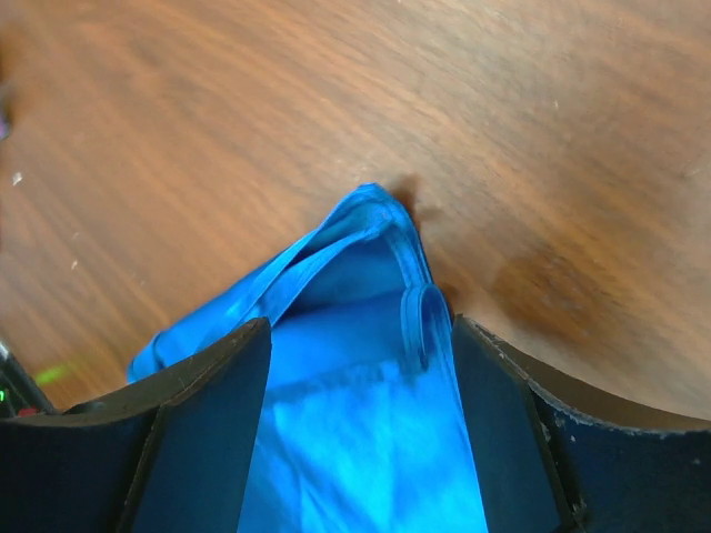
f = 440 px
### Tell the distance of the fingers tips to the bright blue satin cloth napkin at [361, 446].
Roughly 0.105 m.

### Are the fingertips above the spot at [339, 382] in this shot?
Yes.

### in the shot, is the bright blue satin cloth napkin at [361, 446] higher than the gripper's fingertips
No.

